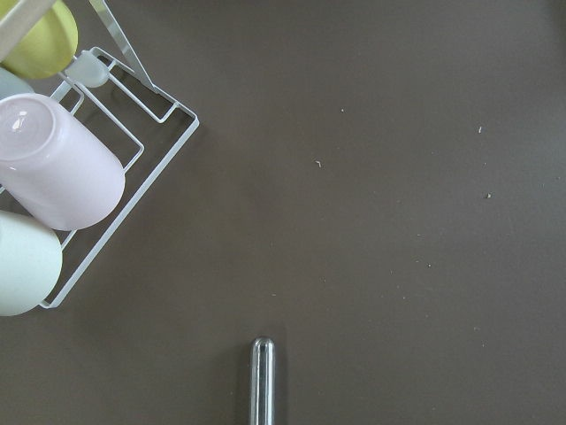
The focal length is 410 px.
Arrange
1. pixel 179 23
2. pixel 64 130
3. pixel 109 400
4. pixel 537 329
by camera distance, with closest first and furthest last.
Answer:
pixel 64 130, pixel 109 400, pixel 537 329, pixel 179 23

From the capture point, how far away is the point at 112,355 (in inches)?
15.06

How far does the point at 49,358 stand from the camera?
380 millimetres

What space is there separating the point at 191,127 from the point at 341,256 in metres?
0.20

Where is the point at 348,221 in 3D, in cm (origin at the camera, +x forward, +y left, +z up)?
(41.3, -6.6, -0.7)

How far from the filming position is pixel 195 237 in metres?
0.40

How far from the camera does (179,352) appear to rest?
0.39m

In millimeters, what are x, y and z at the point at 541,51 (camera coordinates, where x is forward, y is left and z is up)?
(454, -287, 181)

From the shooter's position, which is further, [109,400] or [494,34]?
[494,34]

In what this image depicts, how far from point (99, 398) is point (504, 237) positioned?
0.42 metres

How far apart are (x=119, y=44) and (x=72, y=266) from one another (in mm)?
209

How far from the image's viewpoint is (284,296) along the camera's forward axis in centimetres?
39.8

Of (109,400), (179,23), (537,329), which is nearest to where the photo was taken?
(109,400)

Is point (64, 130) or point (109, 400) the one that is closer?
point (64, 130)

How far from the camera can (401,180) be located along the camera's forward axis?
16.64 inches

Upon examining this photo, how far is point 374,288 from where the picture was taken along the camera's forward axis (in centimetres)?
40.3

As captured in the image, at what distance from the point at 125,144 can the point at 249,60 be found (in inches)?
6.18

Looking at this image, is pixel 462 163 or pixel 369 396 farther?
pixel 462 163

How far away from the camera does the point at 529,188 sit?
427 millimetres

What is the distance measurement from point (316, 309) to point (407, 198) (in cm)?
14.5

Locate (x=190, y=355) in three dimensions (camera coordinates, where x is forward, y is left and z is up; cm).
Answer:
(38.5, 8.7, -13.2)

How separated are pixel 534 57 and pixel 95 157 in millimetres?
460

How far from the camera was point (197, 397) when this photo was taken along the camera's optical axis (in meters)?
0.38
